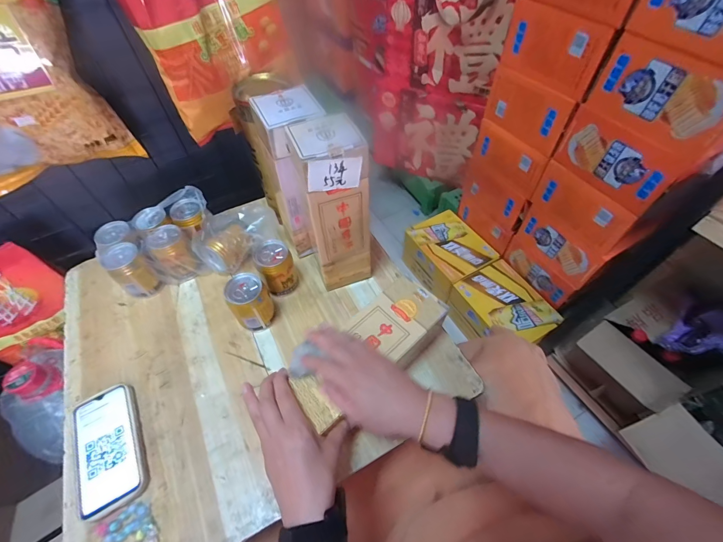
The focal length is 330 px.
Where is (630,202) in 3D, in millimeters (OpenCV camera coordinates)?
(563, -144, 694)

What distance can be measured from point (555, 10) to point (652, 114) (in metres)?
0.285

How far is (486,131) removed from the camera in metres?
0.959

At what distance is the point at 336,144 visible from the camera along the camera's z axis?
1.374ft

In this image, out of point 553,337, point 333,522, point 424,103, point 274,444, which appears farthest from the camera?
point 424,103

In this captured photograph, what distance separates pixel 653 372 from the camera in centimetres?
71.2

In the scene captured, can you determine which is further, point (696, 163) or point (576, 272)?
point (576, 272)

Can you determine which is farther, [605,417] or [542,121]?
[605,417]

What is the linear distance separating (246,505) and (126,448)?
0.633 ft

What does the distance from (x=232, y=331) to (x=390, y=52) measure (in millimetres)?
1064

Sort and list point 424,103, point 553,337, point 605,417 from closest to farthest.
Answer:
point 605,417
point 553,337
point 424,103

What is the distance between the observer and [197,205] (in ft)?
2.122

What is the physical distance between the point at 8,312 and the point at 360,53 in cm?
153.0

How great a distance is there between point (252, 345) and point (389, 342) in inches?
9.68

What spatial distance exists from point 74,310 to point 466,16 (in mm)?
1180

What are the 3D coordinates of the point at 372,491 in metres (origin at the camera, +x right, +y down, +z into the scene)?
(0.021, 0.442, 0.664)

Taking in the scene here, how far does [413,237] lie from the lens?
3.883 feet

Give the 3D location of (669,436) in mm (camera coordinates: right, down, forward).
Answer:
(607, 325, 651)

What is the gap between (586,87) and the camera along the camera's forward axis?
0.684 m

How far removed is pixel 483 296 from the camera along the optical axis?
3.396 feet

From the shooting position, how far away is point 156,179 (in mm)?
727

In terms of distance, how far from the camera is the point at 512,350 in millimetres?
613
